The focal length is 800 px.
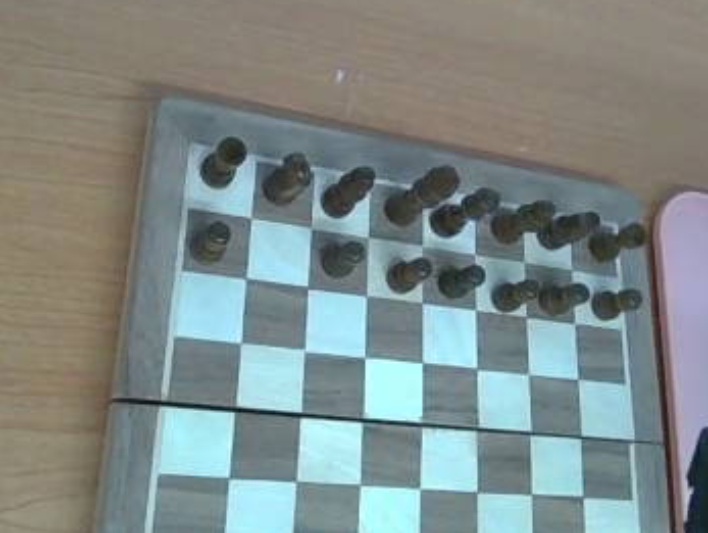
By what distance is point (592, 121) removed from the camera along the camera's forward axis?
0.511 meters

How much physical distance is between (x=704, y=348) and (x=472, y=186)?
7.28 inches

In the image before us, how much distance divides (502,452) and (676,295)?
6.68 inches

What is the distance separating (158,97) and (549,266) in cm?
22.8

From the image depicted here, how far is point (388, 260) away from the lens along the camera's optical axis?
0.405 metres

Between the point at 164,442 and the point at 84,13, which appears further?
the point at 84,13

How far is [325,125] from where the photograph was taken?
1.426 ft

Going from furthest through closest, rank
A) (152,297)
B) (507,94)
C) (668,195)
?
1. (668,195)
2. (507,94)
3. (152,297)

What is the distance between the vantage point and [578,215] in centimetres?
41.7

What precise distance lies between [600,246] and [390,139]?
5.14 inches

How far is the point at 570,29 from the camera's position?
1.713 feet

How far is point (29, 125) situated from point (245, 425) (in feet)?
0.574

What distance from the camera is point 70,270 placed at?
0.365 metres

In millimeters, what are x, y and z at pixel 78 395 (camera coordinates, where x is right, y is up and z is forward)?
(-123, -57, 356)

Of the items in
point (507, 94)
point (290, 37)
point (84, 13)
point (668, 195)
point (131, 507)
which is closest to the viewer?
point (131, 507)

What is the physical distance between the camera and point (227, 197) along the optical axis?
0.378 m

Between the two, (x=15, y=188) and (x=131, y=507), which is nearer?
(x=131, y=507)

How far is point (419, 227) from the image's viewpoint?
0.416 meters

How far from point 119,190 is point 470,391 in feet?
0.652

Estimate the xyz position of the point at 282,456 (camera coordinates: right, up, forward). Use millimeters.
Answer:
(-32, -83, 362)

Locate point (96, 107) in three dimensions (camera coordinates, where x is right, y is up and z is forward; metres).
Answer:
(-0.128, 0.079, 0.386)

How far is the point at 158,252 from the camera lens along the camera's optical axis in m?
0.360
